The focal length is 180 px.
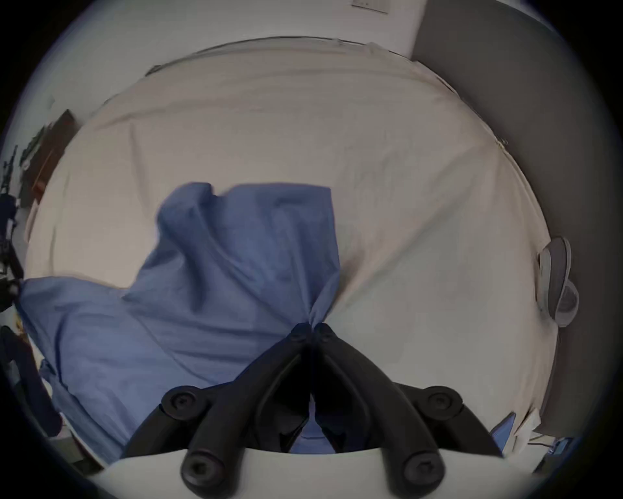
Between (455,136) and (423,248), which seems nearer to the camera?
(423,248)

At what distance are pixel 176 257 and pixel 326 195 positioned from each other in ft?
0.419

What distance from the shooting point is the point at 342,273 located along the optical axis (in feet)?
0.420

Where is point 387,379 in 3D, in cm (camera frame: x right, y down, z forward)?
(3.0, 5.2, 5.8)

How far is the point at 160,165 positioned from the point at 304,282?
0.682ft

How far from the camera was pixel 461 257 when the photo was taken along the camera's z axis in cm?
14.0

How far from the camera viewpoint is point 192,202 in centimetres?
12.4

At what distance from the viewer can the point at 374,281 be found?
0.128 metres

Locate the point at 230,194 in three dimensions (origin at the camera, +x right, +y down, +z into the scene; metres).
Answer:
(-0.064, -0.044, 0.134)

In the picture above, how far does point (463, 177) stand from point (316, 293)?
0.238 m

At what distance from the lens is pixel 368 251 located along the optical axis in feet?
0.441

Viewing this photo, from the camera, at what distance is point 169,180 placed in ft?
0.473

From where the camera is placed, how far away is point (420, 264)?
0.441 ft

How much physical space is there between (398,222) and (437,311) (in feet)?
0.268

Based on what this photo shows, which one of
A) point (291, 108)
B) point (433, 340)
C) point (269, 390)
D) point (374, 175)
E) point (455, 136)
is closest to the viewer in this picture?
point (269, 390)

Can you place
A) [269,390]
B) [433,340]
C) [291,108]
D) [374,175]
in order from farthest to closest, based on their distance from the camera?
[291,108] > [374,175] > [433,340] > [269,390]

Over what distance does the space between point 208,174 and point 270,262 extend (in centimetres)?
10.7

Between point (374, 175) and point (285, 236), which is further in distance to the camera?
point (374, 175)

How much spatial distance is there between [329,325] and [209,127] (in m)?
0.245

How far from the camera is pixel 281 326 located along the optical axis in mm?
113

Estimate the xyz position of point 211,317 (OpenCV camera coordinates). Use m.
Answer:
(-0.071, 0.048, 0.112)

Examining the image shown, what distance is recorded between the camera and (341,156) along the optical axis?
0.161m
